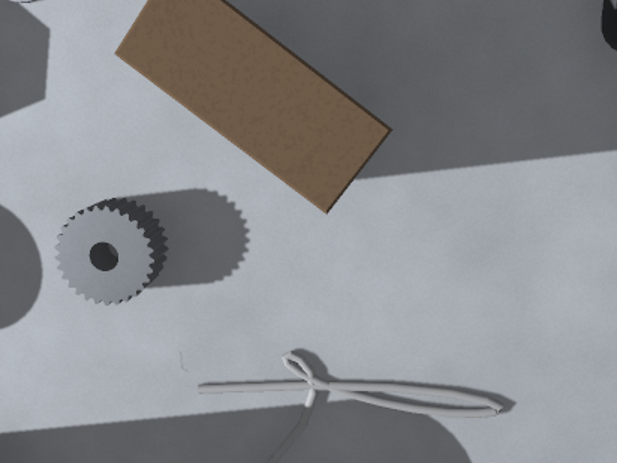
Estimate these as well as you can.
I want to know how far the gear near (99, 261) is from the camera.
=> Somewhere near 8.7 in.
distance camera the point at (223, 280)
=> 9.1 in.
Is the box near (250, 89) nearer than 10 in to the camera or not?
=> Yes.
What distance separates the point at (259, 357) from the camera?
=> About 9.3 in from the camera.
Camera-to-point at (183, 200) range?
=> 8.9 in, roughly.
